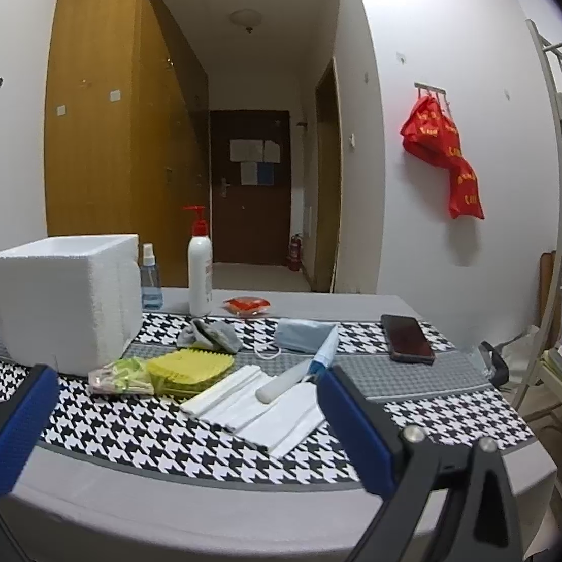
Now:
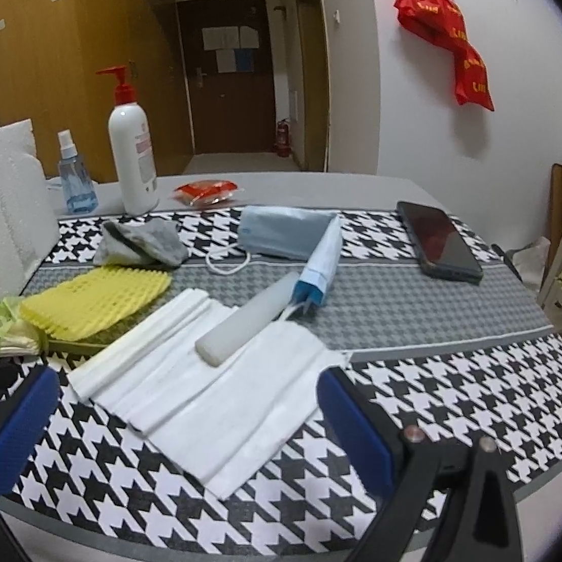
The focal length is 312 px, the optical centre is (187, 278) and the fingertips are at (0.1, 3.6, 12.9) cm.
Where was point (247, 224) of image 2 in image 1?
[281, 329]
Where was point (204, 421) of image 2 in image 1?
[264, 426]
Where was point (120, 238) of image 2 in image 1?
[201, 331]
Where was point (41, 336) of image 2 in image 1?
[155, 384]
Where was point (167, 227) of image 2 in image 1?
[228, 328]
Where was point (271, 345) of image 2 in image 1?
[297, 394]
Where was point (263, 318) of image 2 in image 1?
[292, 381]
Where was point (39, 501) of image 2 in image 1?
[172, 468]
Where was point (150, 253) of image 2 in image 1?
[220, 343]
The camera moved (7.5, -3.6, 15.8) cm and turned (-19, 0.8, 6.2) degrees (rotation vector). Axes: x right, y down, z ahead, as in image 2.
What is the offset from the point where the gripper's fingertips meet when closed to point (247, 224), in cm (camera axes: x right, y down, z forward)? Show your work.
Same point in image 1: (281, 329)
Lens distortion: too large to triangulate
Estimated depth ~ 27.4 cm
Right of the camera ~ 5.4 cm
Down from the camera ~ -4.9 cm
Offset = (right, down, depth) - fingertips = (5.4, -4.9, 27.4) - (0.1, 3.6, 12.9) = (5.3, -8.5, 14.5) cm
If I closed now, would that point be between the fingertips? no
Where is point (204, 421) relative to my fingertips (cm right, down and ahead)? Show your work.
Same point in image 1: (264, 426)
Lens distortion: too large to triangulate
Estimated depth ~ 15.4 cm
Right of the camera ~ 0.9 cm
Down from the camera ~ 7.6 cm
Offset = (right, down, depth) - fingertips = (0.9, 7.6, 15.4) - (0.1, 3.6, 12.9) = (0.8, 4.0, 2.5) cm
If I closed now, would that point be between the fingertips? no
